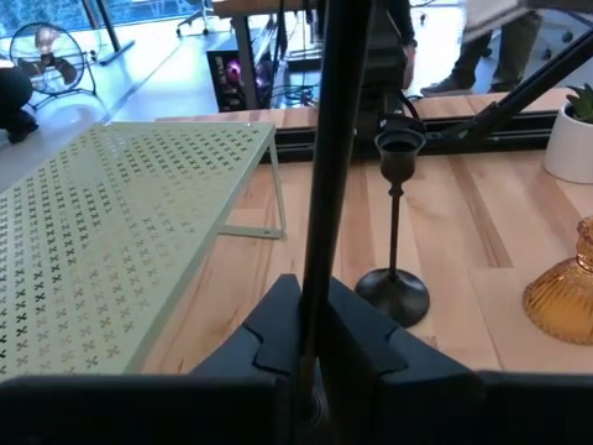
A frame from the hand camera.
What's the camera's distance to the spot at pixel <40, 276> in centimeters? Digits only.
Answer: 26.3
Find the thin black metal candlestick. Give the pixel, then the depth in centimeters.
Answer: <334, 161>, 7.1 centimeters
